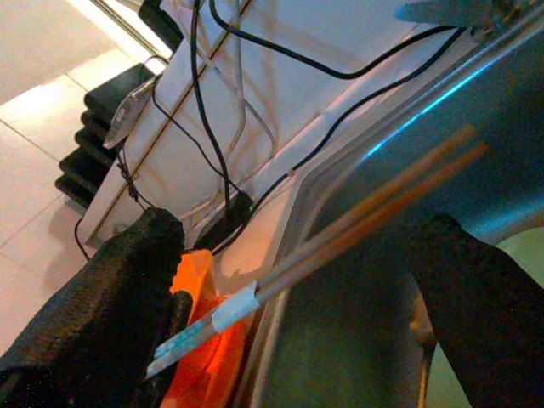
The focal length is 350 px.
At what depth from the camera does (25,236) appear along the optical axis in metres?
0.774

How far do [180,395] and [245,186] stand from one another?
33.4cm

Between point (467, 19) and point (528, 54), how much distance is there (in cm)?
5.7

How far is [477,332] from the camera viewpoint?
69mm

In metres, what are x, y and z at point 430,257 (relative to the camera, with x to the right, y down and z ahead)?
(0.041, 0.014, 0.086)

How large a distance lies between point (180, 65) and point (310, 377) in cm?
40.3

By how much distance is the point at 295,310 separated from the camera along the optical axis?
1.005 ft

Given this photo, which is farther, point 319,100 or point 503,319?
point 319,100

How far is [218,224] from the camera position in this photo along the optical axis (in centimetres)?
58.6

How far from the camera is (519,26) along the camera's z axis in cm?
28.0

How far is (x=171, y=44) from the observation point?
503 mm

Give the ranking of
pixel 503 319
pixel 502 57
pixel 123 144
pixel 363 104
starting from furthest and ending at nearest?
1. pixel 123 144
2. pixel 363 104
3. pixel 502 57
4. pixel 503 319

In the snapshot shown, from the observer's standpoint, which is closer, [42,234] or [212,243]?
[212,243]

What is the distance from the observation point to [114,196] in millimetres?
707

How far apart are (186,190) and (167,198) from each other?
0.193 ft

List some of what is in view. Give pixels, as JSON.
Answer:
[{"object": "chopsticks", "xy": [357, 221]}]

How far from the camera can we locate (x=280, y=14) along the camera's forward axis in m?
0.382

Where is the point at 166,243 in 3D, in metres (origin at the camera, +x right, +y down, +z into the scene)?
(-0.027, 0.011, 0.086)
